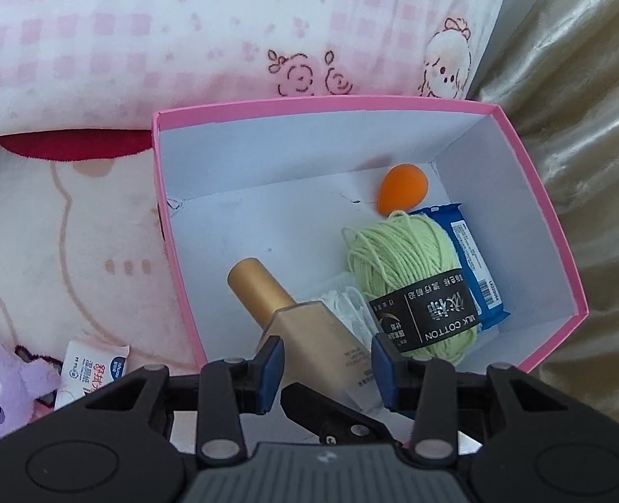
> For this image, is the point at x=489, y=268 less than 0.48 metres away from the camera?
yes
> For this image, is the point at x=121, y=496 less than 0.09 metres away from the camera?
yes
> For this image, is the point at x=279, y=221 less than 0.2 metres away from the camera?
no
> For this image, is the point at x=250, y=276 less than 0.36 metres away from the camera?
yes
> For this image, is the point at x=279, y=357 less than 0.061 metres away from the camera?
no
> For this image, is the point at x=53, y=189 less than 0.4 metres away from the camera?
yes
